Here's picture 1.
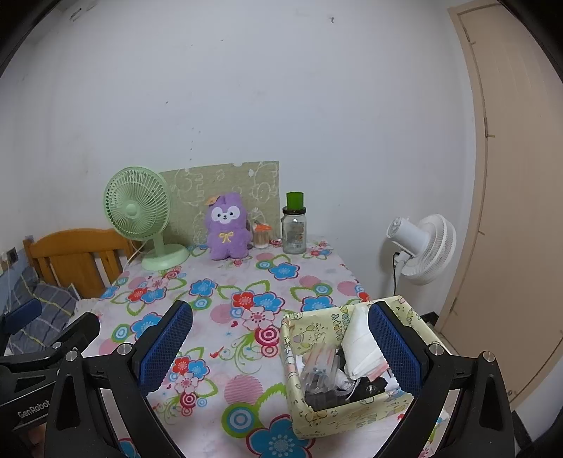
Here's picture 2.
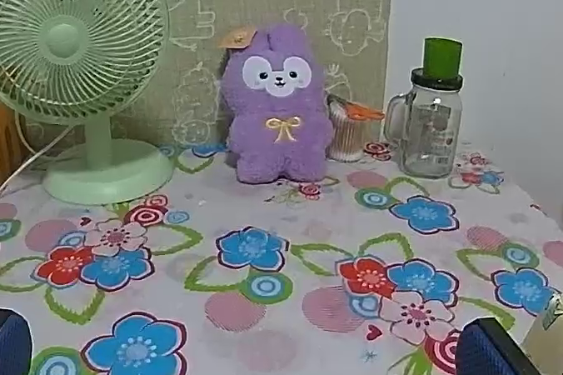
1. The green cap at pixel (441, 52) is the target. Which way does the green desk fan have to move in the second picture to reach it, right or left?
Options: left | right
right
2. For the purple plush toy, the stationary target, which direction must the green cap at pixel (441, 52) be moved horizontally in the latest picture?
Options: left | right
left
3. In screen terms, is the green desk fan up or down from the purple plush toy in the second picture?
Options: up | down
up
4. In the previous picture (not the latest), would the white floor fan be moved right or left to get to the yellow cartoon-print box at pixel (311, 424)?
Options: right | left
left
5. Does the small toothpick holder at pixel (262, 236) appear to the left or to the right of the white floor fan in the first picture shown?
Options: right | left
left
